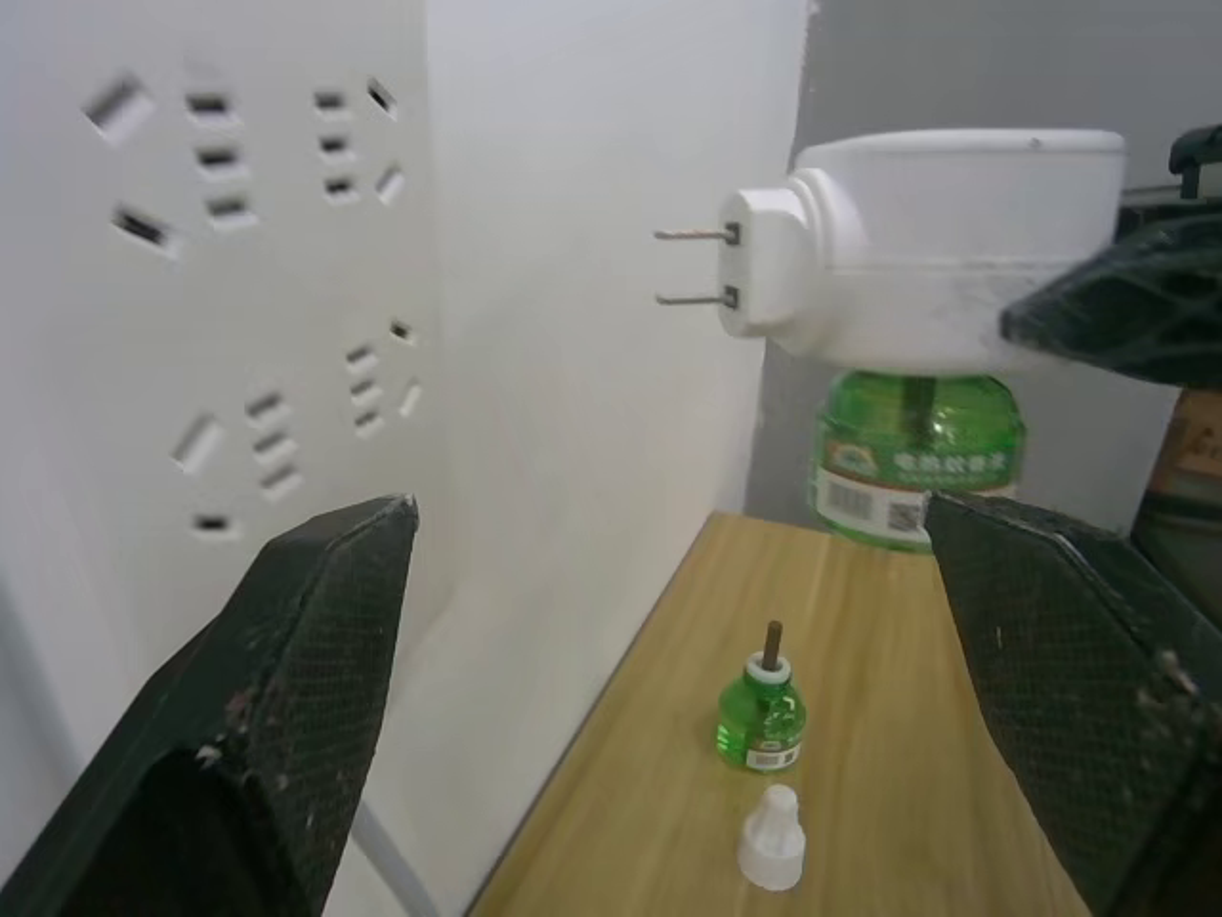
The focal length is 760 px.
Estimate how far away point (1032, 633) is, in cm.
7.6
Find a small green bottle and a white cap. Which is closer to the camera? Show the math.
Small green bottle: at (760, 713), depth ≈ 35.6 cm
White cap: at (770, 843), depth ≈ 30.0 cm
Depths: 30.0 < 35.6
Closer: white cap
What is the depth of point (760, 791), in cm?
35.1
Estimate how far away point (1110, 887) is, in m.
0.065
